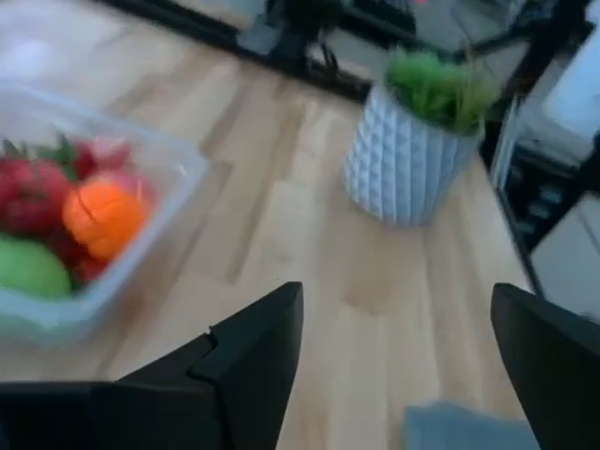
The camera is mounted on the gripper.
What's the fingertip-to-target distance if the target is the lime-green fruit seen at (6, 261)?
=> Something like 8.6 in.
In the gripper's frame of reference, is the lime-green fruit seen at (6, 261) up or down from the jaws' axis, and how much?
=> Move the gripper 1.2 in down.
